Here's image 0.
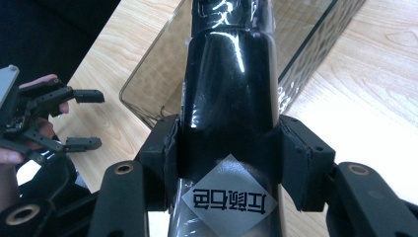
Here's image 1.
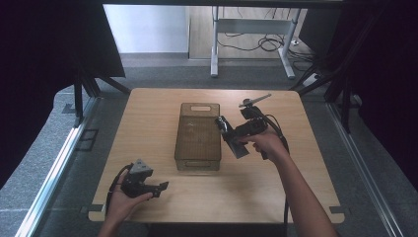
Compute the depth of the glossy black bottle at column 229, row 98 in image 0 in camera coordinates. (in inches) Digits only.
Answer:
3.3
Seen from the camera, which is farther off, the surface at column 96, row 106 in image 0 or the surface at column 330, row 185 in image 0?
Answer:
surface at column 96, row 106 in image 0
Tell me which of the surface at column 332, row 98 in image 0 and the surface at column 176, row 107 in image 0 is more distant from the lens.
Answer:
surface at column 176, row 107 in image 0
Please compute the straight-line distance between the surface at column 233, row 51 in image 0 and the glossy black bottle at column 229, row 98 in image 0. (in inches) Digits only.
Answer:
0.7
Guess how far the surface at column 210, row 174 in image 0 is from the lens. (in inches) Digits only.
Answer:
3.2
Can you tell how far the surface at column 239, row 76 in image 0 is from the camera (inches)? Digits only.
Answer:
3.3
